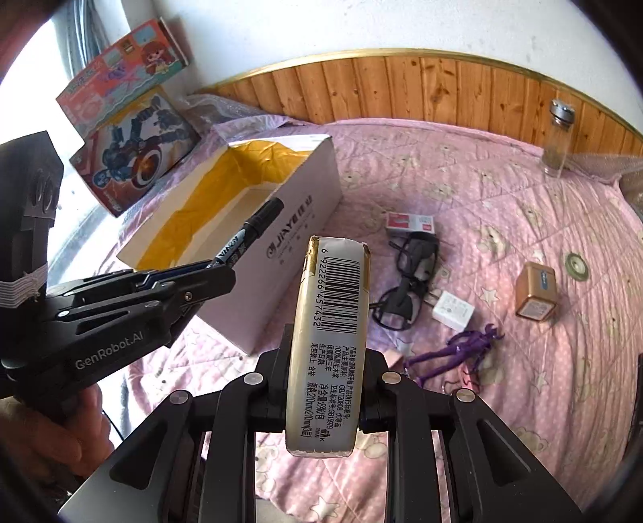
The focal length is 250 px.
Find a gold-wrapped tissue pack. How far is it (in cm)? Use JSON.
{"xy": [330, 342], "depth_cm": 7.6}
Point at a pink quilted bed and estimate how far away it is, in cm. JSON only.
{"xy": [502, 209], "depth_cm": 32.6}
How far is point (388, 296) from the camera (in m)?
0.286
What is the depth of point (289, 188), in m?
0.268
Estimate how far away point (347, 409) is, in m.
0.069
